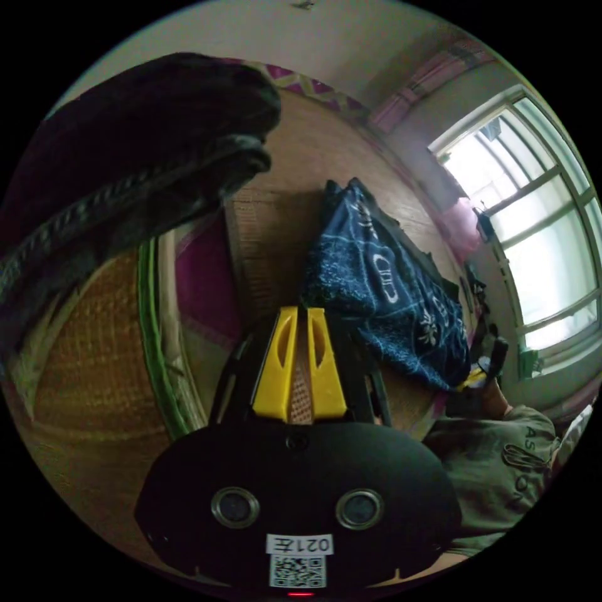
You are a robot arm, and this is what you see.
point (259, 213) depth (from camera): 0.284 meters
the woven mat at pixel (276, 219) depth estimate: 0.299 meters
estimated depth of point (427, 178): 1.307 meters
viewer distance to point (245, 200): 0.276 meters
